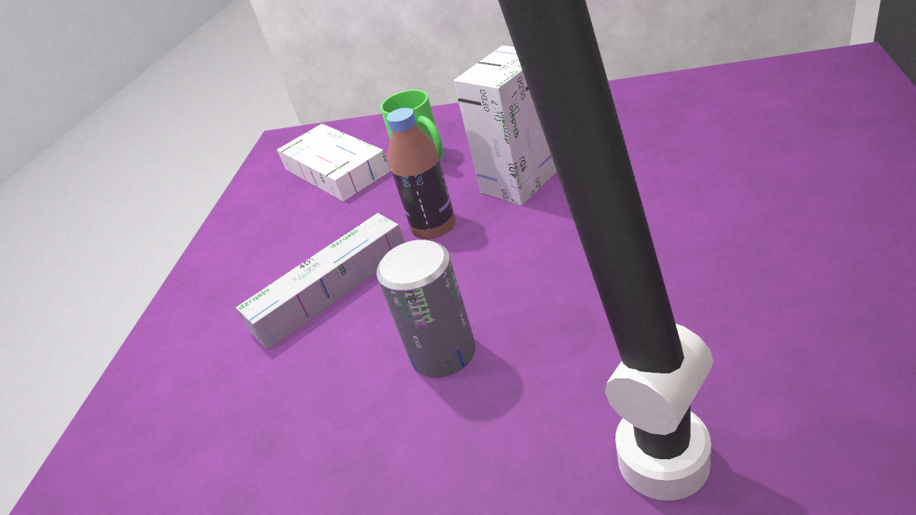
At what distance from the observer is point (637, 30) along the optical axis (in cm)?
112.6

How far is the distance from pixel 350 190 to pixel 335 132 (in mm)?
133

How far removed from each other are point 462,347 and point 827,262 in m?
0.359

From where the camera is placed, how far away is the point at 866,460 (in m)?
0.490

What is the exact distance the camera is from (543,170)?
838 millimetres

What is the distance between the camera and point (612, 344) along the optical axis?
2.053 feet

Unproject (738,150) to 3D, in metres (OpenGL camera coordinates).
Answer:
(0.340, 0.129, -0.814)

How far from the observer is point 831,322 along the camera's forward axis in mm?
590

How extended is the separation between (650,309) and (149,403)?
0.541 m

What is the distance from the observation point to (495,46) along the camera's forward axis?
117.4cm

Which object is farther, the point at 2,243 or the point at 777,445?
the point at 2,243

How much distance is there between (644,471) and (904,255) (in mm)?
355

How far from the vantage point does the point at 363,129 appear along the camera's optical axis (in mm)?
1080

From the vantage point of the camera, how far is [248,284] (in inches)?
32.48

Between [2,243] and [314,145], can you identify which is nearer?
[314,145]

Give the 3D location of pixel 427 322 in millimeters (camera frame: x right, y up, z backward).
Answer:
(-27, -57, -590)

